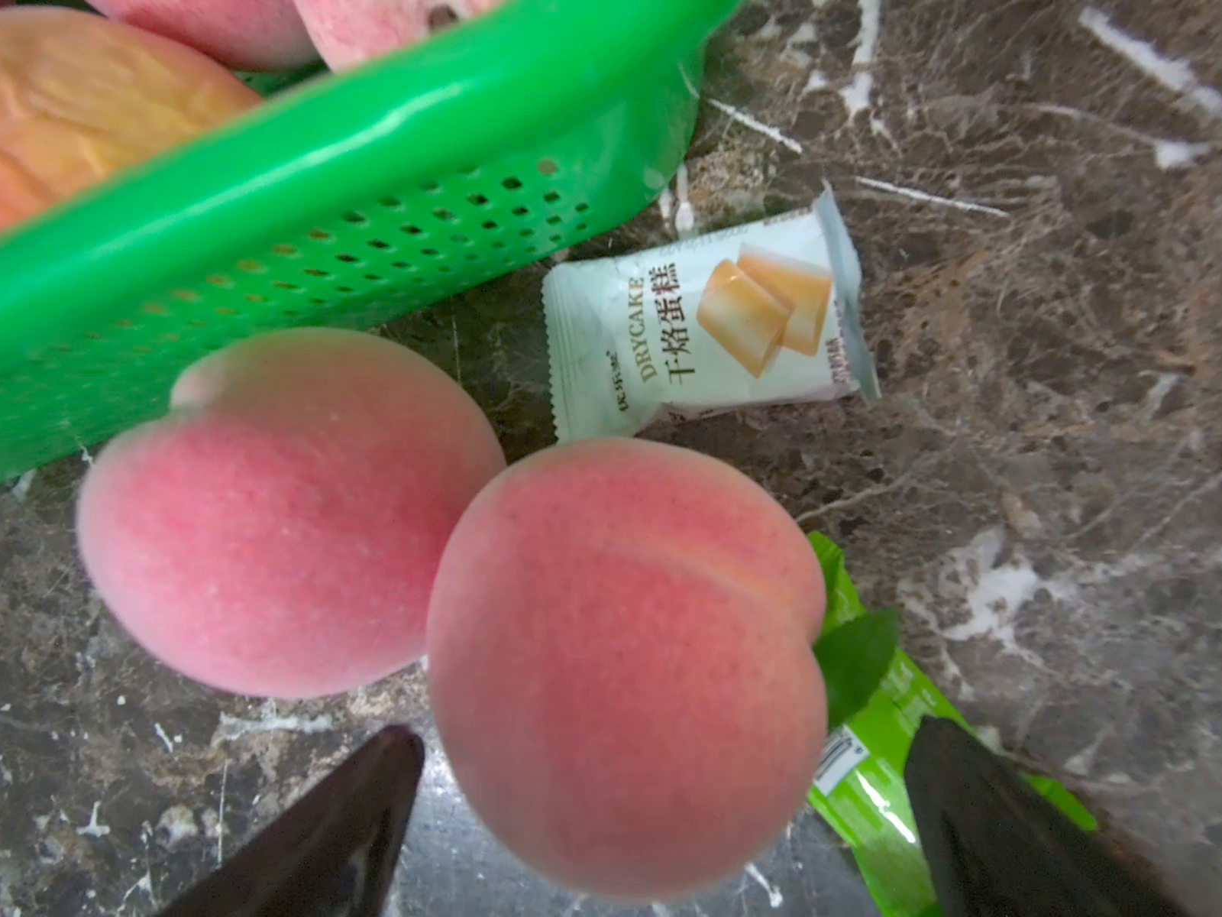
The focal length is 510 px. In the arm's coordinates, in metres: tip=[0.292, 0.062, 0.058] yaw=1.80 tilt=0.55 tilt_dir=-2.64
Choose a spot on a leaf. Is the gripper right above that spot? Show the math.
Leaf: at (856, 647)
Where the gripper would land: (671, 747)
Gap right in the image ≈ 0.035 m
Gap up in the image ≈ 0.015 m
Image right, in the arm's axes = (cos(yaw), sin(yaw)) = (cos(1.80), sin(1.80)) = (-0.227, 0.974)
Image up, in the arm's axes = (-sin(yaw), cos(yaw)) = (-0.974, -0.227)
Move = gap right * image right + gap up * image up = 0.035 * (-0.227, 0.974) + 0.015 * (-0.974, -0.227) = (-0.023, 0.031) m
Target = tip + move = (0.292, 0.062) + (-0.023, 0.031) = (0.269, 0.093) m
Length of the move = sqrt((-0.023)^2 + 0.031^2) = 0.039 m
Lined up (within 0.02 m)? 0.039 >= 0.02, so no
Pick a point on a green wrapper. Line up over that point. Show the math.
Green wrapper: at (856, 794)
Where the gripper would land: (671, 747)
Gap right in the image ≈ 0.039 m
Gap up in the image ≈ -0.022 m
Image right, in the arm's axes = (cos(yaw), sin(yaw)) = (cos(1.80), sin(1.80)) = (-0.227, 0.974)
Image up, in the arm's axes = (-sin(yaw), cos(yaw)) = (-0.974, -0.227)
Move = gap right * image right + gap up * image up = 0.039 * (-0.227, 0.974) + (-0.022) * (-0.974, -0.227) = (0.013, 0.043) m
Target = tip + move = (0.292, 0.062) + (0.013, 0.043) = (0.305, 0.105) m
Length of the move = sqrt(0.013^2 + 0.043^2) = 0.045 m
Lined up to begin with (within 0.02 m)? 0.045 >= 0.02, so no
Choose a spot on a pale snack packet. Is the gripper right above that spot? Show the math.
Pale snack packet: at (713, 322)
Where the gripper would land: (671, 747)
Gap right in the image ≈ 0.005 m
Gap up in the image ≈ 0.084 m
Image right, in the arm's axes = (cos(yaw), sin(yaw)) = (cos(1.80), sin(1.80)) = (-0.227, 0.974)
Image up, in the arm's axes = (-sin(yaw), cos(yaw)) = (-0.974, -0.227)
Move = gap right * image right + gap up * image up = 0.005 * (-0.227, 0.974) + 0.084 * (-0.974, -0.227) = (-0.083, -0.014) m
Target = tip + move = (0.292, 0.062) + (-0.083, -0.014) = (0.209, 0.048) m
Length of the move = sqrt((-0.083)^2 + (-0.014)^2) = 0.084 m
Lined up (within 0.02 m)? 0.084 >= 0.02, so no
